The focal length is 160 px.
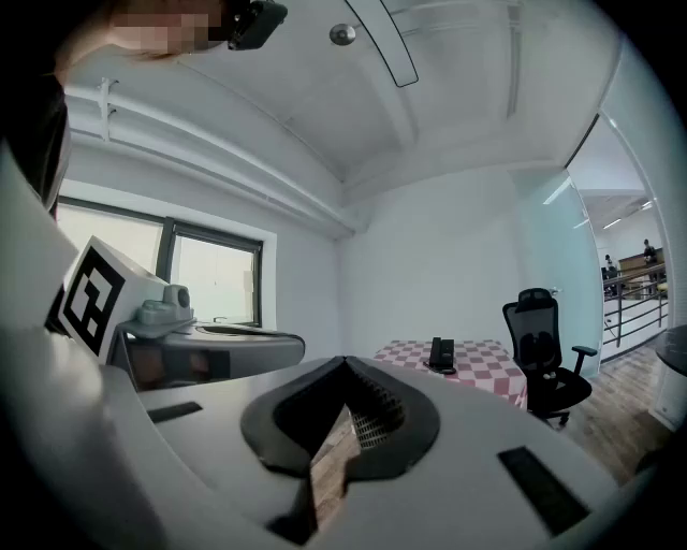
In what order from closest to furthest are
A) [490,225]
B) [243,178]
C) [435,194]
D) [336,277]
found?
1. [243,178]
2. [490,225]
3. [435,194]
4. [336,277]

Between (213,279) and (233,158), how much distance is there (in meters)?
1.02

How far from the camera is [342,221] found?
193.7cm

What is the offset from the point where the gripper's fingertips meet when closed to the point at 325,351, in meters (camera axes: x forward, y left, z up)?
(1.831, 0.234, -0.917)

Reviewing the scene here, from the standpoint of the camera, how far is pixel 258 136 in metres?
1.35

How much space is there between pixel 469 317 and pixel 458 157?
6.704 feet

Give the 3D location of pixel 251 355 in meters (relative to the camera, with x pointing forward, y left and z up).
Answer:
(0.097, 0.064, -0.055)

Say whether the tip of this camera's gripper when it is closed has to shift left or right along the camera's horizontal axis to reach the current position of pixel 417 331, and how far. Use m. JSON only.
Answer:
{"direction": "right", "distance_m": 0.818}

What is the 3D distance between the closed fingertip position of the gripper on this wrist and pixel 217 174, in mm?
1471

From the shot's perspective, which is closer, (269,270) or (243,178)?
(243,178)

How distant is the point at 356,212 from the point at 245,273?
1.69 m

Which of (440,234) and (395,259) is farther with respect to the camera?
(395,259)

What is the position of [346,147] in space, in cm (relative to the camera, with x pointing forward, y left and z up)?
(216.6, -2.1, 200.1)

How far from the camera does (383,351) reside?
1041 mm

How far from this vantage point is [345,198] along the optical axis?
252.2 centimetres

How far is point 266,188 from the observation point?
1.15 metres

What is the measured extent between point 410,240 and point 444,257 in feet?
1.45

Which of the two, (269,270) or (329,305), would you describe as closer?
(269,270)

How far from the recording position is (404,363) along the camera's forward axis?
79.7 centimetres

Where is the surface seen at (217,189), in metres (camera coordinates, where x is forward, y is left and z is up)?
(1.064, 1.070, 0.720)

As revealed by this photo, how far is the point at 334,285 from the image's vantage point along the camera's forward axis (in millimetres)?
2268

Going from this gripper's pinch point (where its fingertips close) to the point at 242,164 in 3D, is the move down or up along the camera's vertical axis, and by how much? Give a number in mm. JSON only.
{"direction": "up", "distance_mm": 861}

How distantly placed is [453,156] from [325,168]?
1.91m

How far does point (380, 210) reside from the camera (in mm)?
2080

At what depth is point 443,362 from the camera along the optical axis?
0.66 metres

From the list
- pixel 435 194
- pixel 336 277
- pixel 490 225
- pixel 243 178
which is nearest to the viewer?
pixel 243 178

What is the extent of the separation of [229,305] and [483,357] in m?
1.97
